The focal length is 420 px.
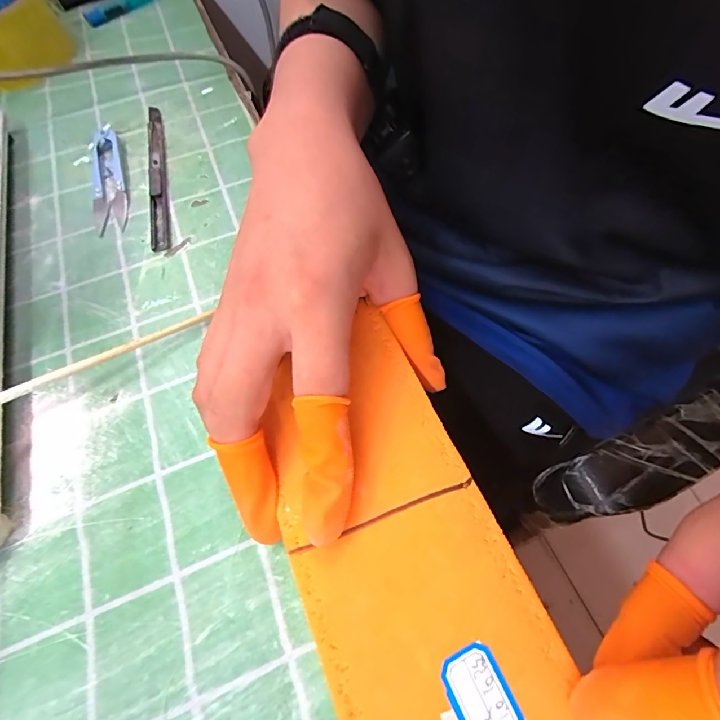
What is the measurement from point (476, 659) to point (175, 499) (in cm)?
14.8

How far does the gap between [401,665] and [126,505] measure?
14.5 centimetres

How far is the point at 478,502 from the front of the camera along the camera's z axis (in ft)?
0.566

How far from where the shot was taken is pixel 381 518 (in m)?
0.173

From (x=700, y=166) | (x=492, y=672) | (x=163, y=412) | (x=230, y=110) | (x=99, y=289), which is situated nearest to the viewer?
(x=492, y=672)

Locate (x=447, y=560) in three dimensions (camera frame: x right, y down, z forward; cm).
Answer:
(3.4, 7.7, 16.4)

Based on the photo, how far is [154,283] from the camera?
10.72 inches

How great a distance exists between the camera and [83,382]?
0.243 metres

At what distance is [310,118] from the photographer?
196 mm

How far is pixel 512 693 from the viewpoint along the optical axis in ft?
0.472

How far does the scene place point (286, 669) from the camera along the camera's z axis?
174 millimetres

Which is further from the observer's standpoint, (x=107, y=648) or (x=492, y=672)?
(x=107, y=648)

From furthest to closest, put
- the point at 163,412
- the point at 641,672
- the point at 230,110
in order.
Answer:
the point at 230,110 > the point at 163,412 > the point at 641,672

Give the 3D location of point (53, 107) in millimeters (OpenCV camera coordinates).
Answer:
(-264, -218, 368)

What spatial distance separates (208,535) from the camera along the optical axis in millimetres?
200

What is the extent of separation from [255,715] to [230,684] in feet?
0.048

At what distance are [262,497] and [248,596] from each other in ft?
0.155

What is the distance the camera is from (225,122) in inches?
13.54

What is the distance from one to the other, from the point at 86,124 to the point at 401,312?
339 mm

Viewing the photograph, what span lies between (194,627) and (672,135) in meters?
0.290

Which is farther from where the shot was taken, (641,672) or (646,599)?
(646,599)

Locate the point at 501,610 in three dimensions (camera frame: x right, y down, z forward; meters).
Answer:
(0.052, 0.092, 0.155)

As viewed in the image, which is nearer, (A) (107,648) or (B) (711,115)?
(B) (711,115)
